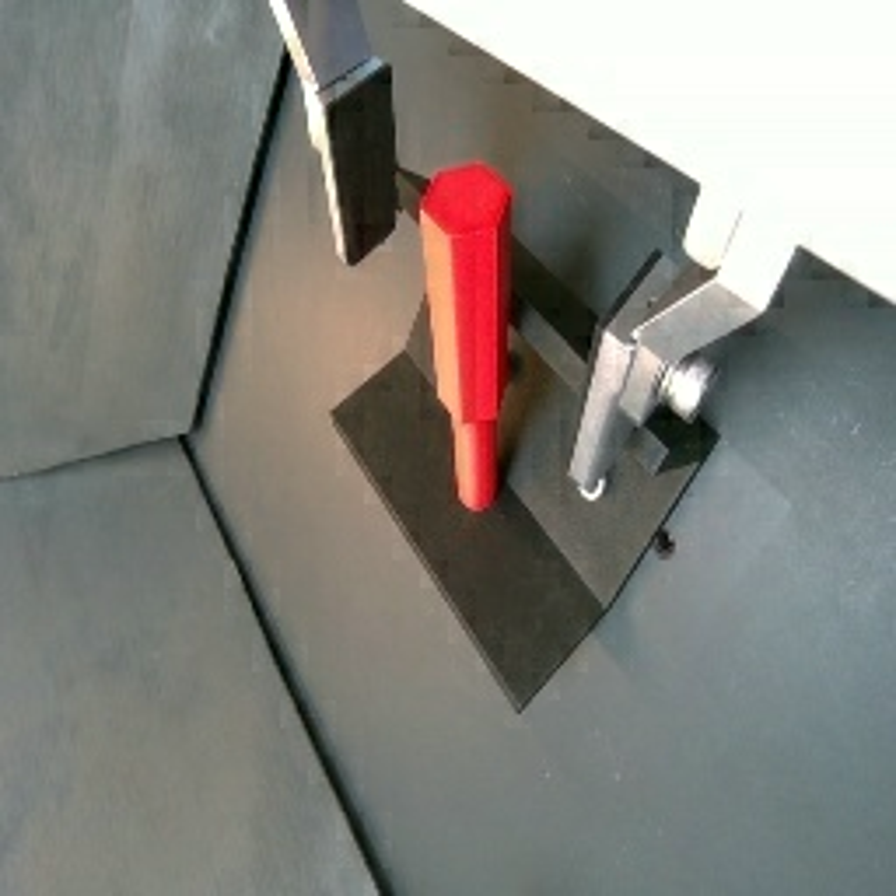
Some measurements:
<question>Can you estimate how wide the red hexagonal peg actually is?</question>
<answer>I'd estimate 0.019 metres.</answer>
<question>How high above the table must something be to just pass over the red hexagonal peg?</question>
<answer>Its top is 0.085 metres up.</answer>
